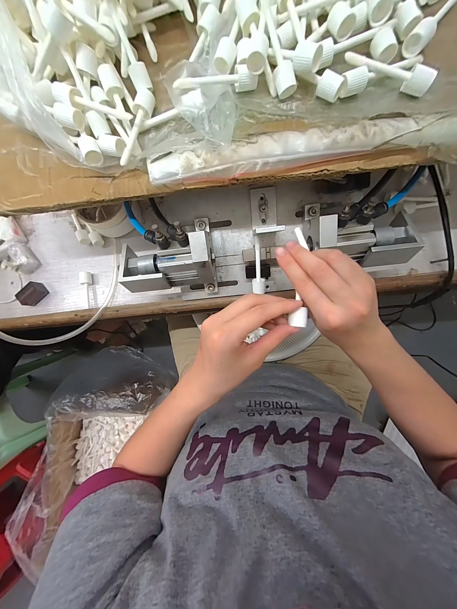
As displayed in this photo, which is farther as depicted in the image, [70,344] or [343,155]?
[70,344]

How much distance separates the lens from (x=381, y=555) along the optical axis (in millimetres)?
141

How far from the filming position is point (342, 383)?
1.476 ft

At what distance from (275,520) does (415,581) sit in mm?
86

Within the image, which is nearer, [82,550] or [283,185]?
[82,550]

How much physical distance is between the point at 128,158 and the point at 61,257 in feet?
0.91

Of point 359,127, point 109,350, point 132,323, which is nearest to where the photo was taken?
point 359,127

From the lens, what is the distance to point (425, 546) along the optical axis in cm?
14.4

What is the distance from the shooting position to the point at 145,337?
1096mm

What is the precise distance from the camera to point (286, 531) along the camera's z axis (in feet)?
0.52

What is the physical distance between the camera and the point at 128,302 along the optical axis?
376mm

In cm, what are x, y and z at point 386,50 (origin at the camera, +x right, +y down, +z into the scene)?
(15.1, -24.3, 20.4)

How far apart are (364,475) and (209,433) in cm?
15.2

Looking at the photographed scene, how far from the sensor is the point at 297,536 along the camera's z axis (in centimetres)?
15.6

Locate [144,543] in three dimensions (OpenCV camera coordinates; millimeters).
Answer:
(-74, 209, 186)

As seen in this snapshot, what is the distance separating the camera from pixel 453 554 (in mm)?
138

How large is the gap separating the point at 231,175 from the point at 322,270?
12.9 cm

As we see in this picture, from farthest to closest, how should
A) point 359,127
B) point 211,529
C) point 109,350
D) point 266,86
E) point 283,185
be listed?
point 109,350 → point 283,185 → point 266,86 → point 359,127 → point 211,529

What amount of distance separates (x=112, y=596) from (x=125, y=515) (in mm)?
56

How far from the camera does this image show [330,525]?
0.501 feet

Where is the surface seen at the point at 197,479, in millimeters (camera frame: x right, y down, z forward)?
(-29, 165, 201)

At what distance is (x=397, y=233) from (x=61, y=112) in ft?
1.34

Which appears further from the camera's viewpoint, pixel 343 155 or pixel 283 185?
pixel 283 185
